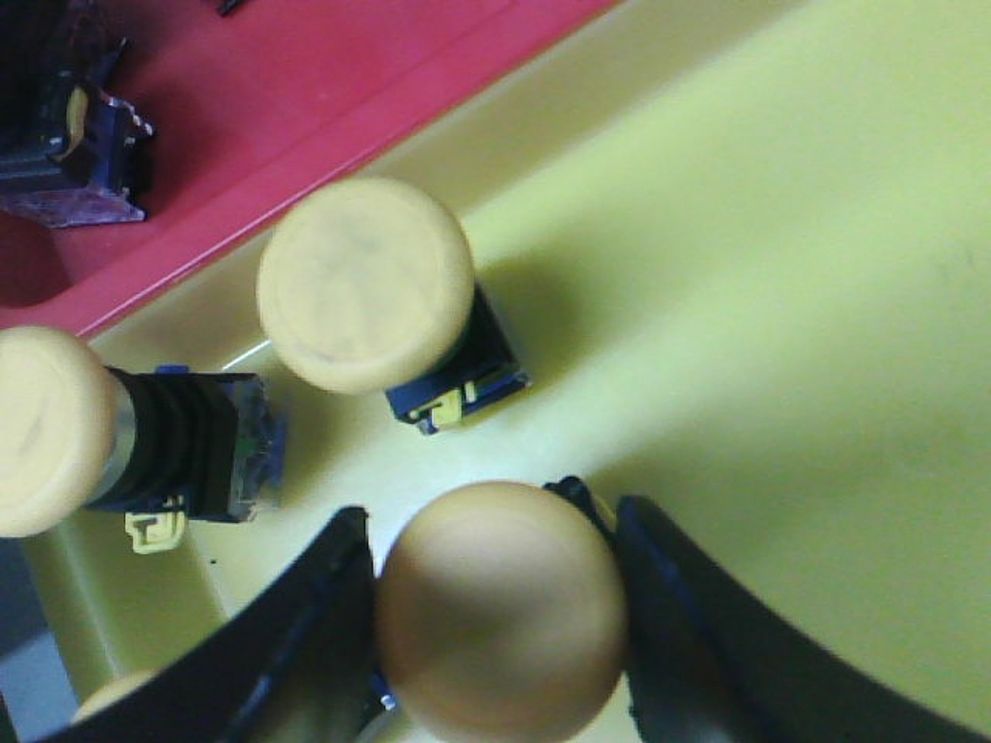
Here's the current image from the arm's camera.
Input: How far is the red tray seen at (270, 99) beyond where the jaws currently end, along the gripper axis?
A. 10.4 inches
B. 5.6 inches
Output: B. 5.6 inches
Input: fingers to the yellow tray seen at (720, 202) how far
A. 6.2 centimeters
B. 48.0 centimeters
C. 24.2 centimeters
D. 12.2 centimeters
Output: D. 12.2 centimeters
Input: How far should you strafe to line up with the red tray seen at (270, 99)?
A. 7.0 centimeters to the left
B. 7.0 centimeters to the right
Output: A. 7.0 centimeters to the left
